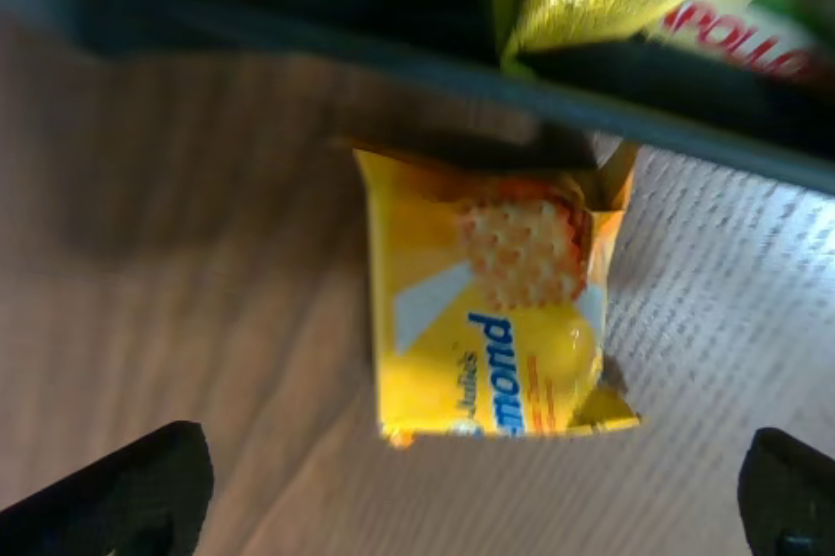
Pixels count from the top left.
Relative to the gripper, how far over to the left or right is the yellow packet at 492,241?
0.005 metres to the right.
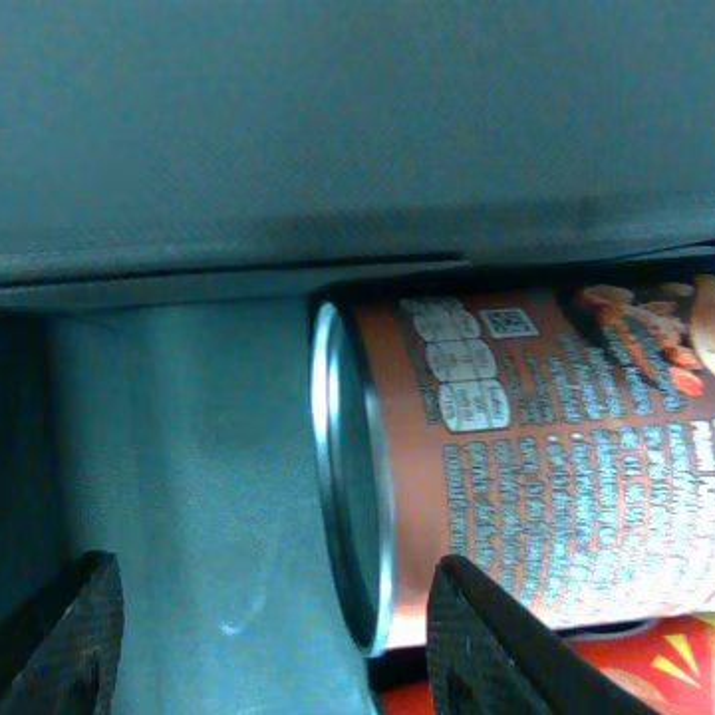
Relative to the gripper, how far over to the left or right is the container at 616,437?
0.054 metres to the right.
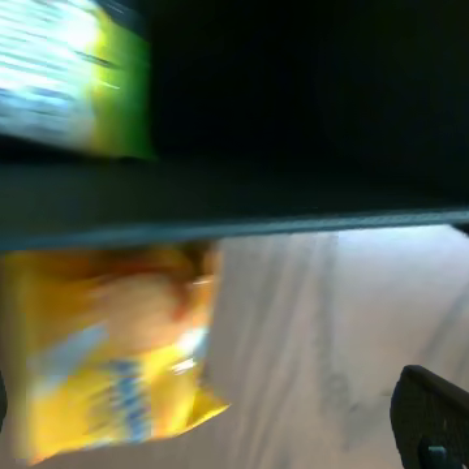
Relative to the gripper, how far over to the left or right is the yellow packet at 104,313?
0.021 metres to the left.
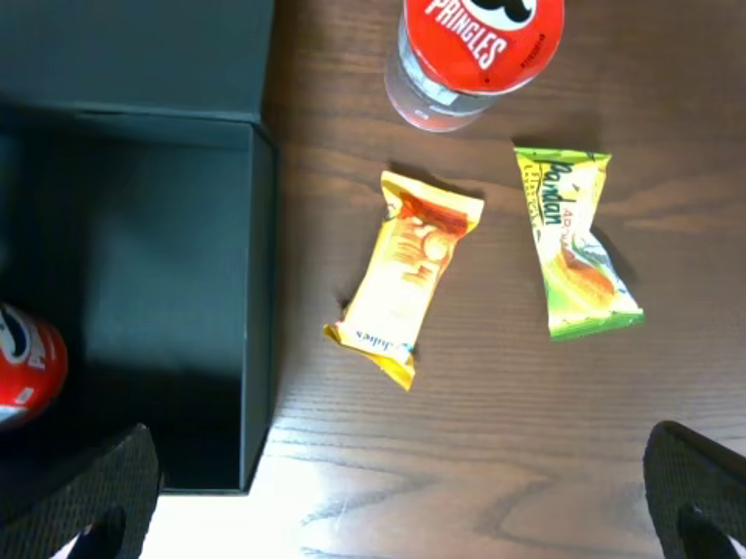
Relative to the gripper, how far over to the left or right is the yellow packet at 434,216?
0.023 metres to the right.
